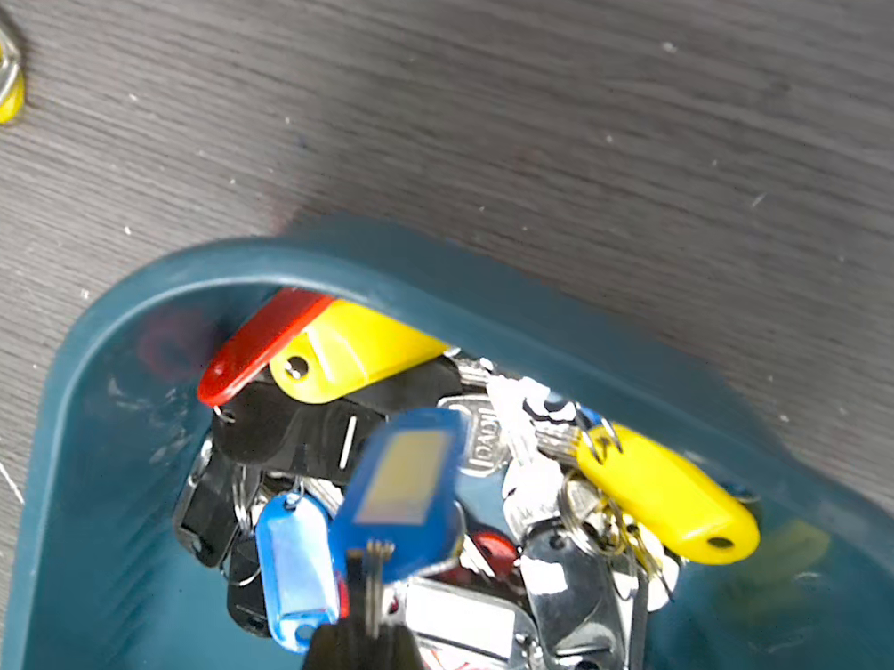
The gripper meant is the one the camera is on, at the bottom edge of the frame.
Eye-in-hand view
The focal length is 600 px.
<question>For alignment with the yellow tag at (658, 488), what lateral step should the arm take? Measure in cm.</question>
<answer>My estimate is 6.3cm to the right.</answer>
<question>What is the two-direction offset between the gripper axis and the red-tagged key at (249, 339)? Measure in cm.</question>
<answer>It's 2.9cm to the left and 2.5cm up.</answer>
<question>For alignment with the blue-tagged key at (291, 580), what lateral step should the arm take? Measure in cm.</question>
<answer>My estimate is 2.4cm to the left.</answer>
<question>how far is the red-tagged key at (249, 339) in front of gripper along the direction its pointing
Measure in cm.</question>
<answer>5.0cm forward.</answer>
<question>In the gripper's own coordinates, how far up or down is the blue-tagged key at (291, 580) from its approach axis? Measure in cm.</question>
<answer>Move the gripper 4.0cm down.</answer>
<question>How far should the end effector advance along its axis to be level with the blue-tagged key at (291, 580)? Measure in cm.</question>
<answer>4.8cm from the fingertips.</answer>
